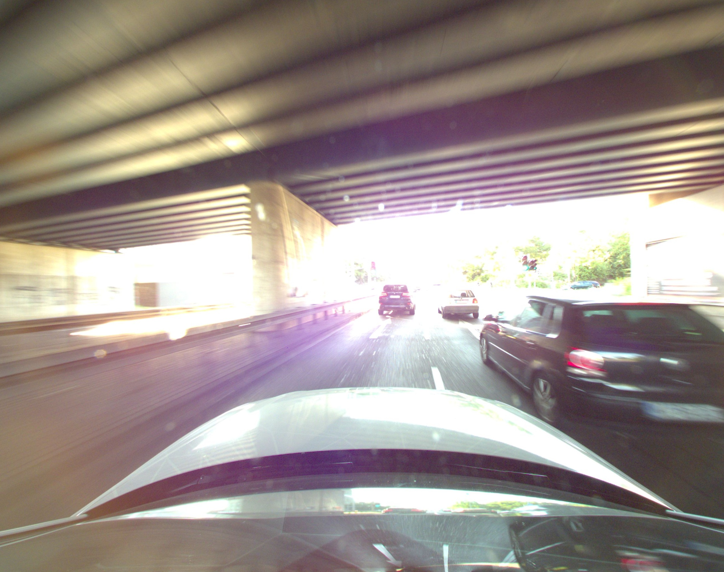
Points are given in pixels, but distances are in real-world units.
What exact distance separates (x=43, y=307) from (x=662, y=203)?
35222 millimetres

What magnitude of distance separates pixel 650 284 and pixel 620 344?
574 inches

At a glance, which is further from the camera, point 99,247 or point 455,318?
point 99,247

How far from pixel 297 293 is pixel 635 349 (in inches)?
352

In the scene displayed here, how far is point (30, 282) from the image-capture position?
56.2ft

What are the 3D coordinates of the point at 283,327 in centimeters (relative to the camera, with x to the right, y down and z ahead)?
(-272, 139, 888)

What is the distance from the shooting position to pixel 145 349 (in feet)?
11.4

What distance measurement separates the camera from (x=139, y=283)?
1059 inches

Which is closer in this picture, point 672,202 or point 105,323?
point 105,323

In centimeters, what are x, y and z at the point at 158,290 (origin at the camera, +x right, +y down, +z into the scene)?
(-2024, 60, 2629)

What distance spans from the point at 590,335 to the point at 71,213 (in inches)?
785

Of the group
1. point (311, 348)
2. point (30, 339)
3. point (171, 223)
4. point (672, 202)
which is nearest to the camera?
point (311, 348)

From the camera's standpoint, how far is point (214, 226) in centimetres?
1541

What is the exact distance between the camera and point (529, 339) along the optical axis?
3.27 m

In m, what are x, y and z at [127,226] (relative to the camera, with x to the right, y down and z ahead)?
(-13.34, -3.16, 15.06)

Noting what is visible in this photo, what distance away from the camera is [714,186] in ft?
31.6

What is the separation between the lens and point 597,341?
236cm

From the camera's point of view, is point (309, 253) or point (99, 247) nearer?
point (309, 253)

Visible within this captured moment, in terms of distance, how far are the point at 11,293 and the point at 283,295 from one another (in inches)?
788

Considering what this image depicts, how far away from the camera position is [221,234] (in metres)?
17.9

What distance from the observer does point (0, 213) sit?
1514 cm

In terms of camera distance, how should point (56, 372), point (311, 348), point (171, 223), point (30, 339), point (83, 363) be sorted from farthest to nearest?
point (171, 223)
point (30, 339)
point (311, 348)
point (83, 363)
point (56, 372)

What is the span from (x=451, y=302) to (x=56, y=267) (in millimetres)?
25652
